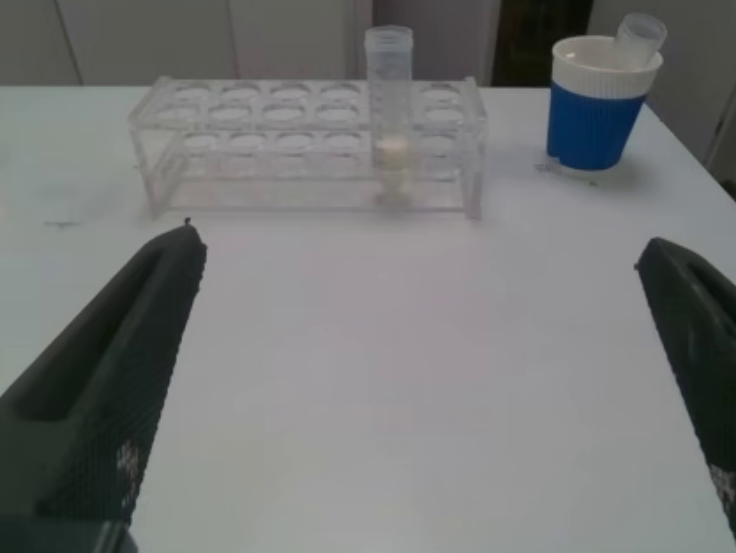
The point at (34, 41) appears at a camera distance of 132.3 centimetres.
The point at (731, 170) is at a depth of 166.2 centimetres.
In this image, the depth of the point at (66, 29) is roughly 134.0 centimetres.
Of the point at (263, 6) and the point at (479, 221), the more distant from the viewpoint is the point at (263, 6).
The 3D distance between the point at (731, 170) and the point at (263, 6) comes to 139.3 centimetres.
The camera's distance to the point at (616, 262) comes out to 37.3 centimetres.
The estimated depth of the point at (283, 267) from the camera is 37.0 centimetres.
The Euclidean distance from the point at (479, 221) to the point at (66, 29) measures 133.4 centimetres.
